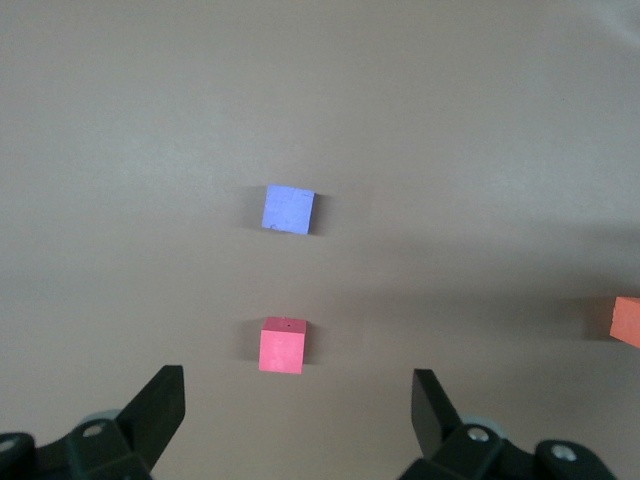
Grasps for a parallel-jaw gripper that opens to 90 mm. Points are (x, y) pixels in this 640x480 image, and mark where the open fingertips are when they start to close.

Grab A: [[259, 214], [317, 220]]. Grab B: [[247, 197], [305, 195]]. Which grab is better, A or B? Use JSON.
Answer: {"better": "A", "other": "finger_hits_object"}

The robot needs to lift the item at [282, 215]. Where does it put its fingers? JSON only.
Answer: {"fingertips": [[260, 203], [318, 213]]}

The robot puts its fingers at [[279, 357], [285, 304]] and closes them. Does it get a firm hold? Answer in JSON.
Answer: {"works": false, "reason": "finger_hits_object"}

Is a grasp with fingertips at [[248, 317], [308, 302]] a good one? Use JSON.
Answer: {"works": false, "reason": "slips"}

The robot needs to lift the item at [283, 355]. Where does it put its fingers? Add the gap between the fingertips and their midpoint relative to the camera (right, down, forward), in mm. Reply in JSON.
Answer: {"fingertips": [[256, 341], [311, 346]], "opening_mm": 80, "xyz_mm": [-57, 144, 562]}

